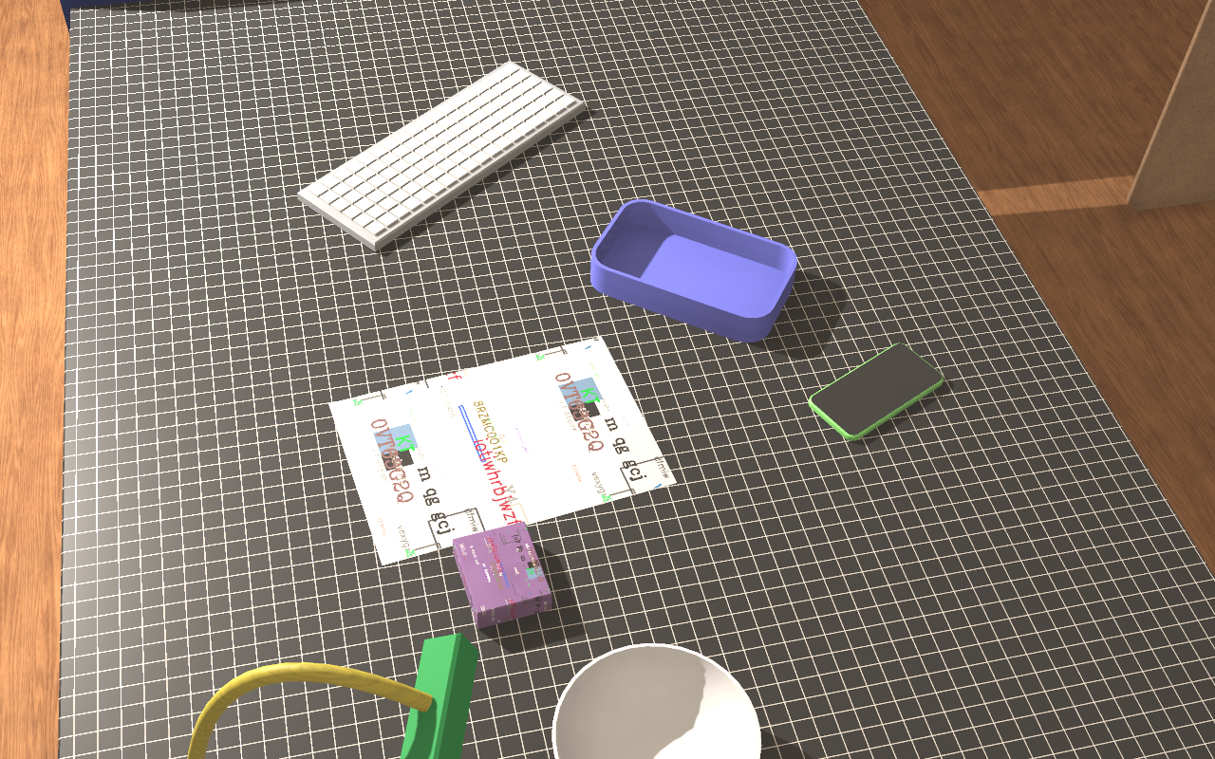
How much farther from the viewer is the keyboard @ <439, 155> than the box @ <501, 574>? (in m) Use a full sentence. The depth gap between the box @ <501, 574> and the farther keyboard @ <439, 155> is 0.41m.
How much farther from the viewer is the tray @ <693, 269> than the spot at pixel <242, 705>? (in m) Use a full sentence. The depth gap between the spot at pixel <242, 705> and the farther tray @ <693, 269> is 0.38m.
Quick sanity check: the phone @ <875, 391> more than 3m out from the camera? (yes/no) no
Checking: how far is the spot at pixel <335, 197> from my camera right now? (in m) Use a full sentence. Measured from the camera, the spot at pixel <335, 197> is 1.63m away.
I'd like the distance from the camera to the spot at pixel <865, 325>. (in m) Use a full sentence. Seen from the camera, the spot at pixel <865, 325> lies at a depth of 1.56m.
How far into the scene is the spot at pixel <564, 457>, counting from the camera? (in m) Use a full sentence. The distance from the camera to the spot at pixel <564, 457> comes out to 1.41m.
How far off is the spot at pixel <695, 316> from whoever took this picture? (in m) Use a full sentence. The spot at pixel <695, 316> appears at a camera distance of 1.53m.
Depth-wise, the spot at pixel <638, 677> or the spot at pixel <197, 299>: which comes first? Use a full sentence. Comparing the spot at pixel <638, 677> with the spot at pixel <197, 299>, the nearer to the camera is the spot at pixel <638, 677>.
